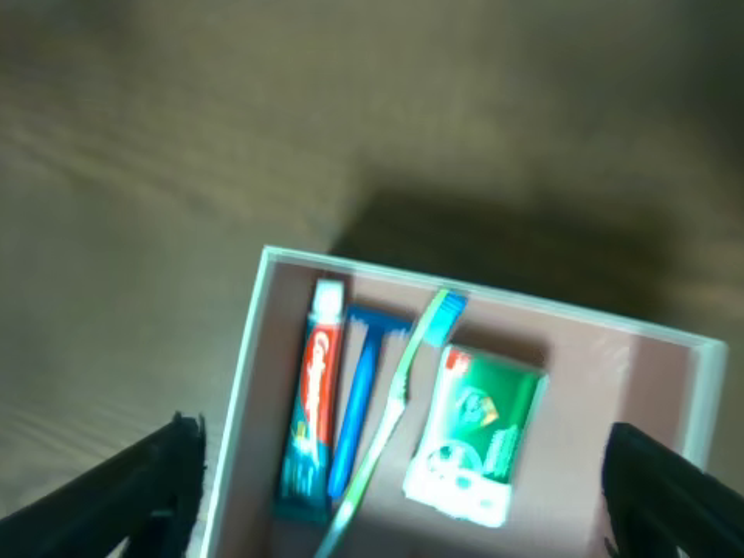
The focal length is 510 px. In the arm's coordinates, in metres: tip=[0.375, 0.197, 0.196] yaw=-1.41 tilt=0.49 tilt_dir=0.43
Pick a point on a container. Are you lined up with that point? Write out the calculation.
Container: at (634, 371)
Going straight down, the gripper lands at: (449, 357)
Offset right in the image ≈ 0.102 m
Offset up in the image ≈ -0.007 m
Image right, in the arm's axes = (cos(yaw), sin(yaw)) = (cos(-1.41), sin(-1.41)) = (0.160, -0.987)
Image up, in the arm's axes = (-sin(yaw), cos(yaw)) = (0.987, 0.160)
Move = offset right × image right + offset up × image up = 0.102 × (0.160, -0.987) + (-0.007) × (0.987, 0.160) = (0.009, -0.102) m
Goal = tip + move = (0.375, 0.197) + (0.009, -0.102) = (0.384, 0.095) m
Distance to move = √(0.009² + (-0.102)²) = 0.102 m
Lined up (within 0.02 m)? 0.102 ≥ 0.02, so no
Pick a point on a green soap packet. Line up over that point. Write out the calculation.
Green soap packet: at (487, 388)
Going straight down, the gripper lands at: (449, 357)
Offset right in the image ≈ 0.020 m
Offset up in the image ≈ -0.015 m
Image right, in the arm's axes = (cos(yaw), sin(yaw)) = (cos(-1.41), sin(-1.41)) = (0.160, -0.987)
Image up, in the arm's axes = (-sin(yaw), cos(yaw)) = (0.987, 0.160)
Move = offset right × image right + offset up × image up = 0.020 × (0.160, -0.987) + (-0.015) × (0.987, 0.160) = (-0.012, -0.022) m
Goal = tip + move = (0.375, 0.197) + (-0.012, -0.022) = (0.363, 0.175) m
Distance to move = √((-0.012)² + (-0.022)²) = 0.025 m
Already lined up (within 0.02 m)? 0.025 ≥ 0.02, so no
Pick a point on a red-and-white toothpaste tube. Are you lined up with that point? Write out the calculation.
Red-and-white toothpaste tube: at (301, 498)
Going straight down, the gripper lands at: (449, 357)
Offset right in the image ≈ -0.088 m
Offset up in the image ≈ -0.088 m
Image right, in the arm's axes = (cos(yaw), sin(yaw)) = (cos(-1.41), sin(-1.41)) = (0.160, -0.987)
Image up, in the arm's axes = (-sin(yaw), cos(yaw)) = (0.987, 0.160)
Move = offset right × image right + offset up × image up = -0.088 × (0.160, -0.987) + (-0.088) × (0.987, 0.160) = (-0.101, 0.073) m
Goal = tip + move = (0.375, 0.197) + (-0.101, 0.073) = (0.274, 0.270) m
Distance to move = √((-0.101)² + 0.073²) = 0.125 m
Lined up (within 0.02 m)? 0.125 ≥ 0.02, so no
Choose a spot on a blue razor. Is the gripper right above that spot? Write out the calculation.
Blue razor: at (383, 326)
Going straight down, the gripper lands at: (449, 357)
Offset right in the image ≈ -0.039 m
Offset up in the image ≈ 0.015 m
Image right, in the arm's axes = (cos(yaw), sin(yaw)) = (cos(-1.41), sin(-1.41)) = (0.160, -0.987)
Image up, in the arm's axes = (-sin(yaw), cos(yaw)) = (0.987, 0.160)
Move = offset right × image right + offset up × image up = -0.039 × (0.160, -0.987) + 0.015 × (0.987, 0.160) = (0.009, 0.041) m
Goal = tip + move = (0.375, 0.197) + (0.009, 0.041) = (0.384, 0.238) m
Distance to move = √(0.009² + 0.041²) = 0.042 m
Lined up (within 0.02 m)? 0.042 ≥ 0.02, so no
